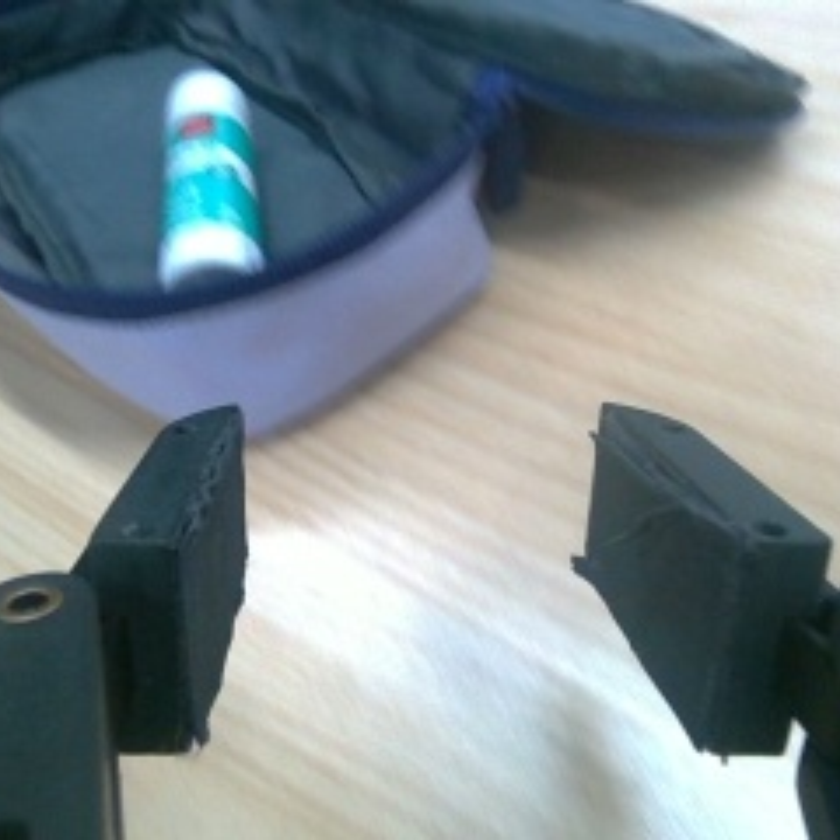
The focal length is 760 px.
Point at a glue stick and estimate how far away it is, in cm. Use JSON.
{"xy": [211, 215], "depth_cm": 18.7}
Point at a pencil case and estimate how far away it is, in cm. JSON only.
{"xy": [390, 82], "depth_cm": 22.5}
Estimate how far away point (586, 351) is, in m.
0.181
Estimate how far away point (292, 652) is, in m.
0.144
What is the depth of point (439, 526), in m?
0.157
